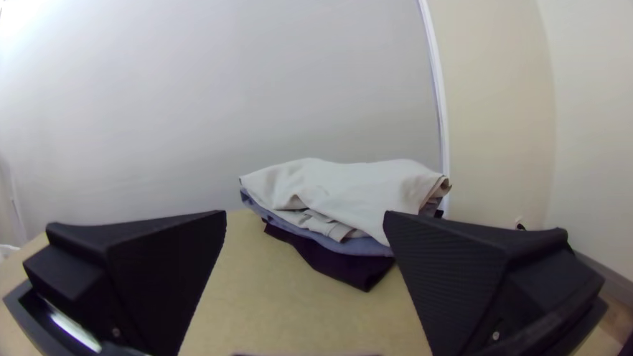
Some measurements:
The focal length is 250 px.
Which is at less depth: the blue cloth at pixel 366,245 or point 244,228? The blue cloth at pixel 366,245.
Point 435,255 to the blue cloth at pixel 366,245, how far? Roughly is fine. 229 millimeters.
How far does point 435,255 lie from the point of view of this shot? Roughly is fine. 68 millimeters.
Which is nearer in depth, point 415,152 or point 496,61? Point 496,61.
